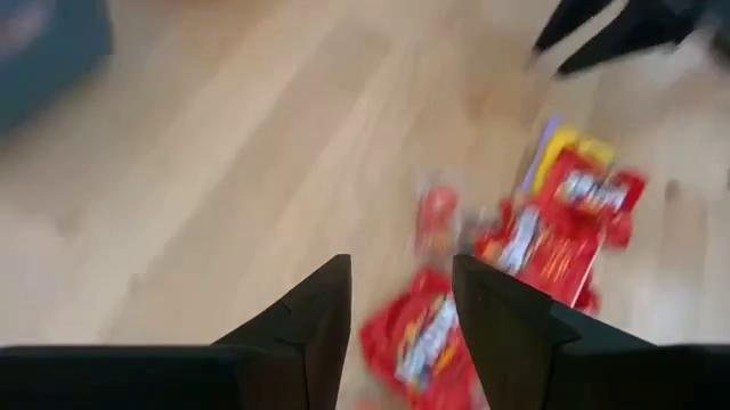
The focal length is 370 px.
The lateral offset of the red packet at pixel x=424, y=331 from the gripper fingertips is 22 millimetres right.
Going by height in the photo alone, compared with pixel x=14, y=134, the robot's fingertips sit lower.
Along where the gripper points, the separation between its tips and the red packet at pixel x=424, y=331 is 79 millimetres.
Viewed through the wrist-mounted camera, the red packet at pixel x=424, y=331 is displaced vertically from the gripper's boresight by 84 millimetres down.
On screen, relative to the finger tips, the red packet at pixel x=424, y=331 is lower.
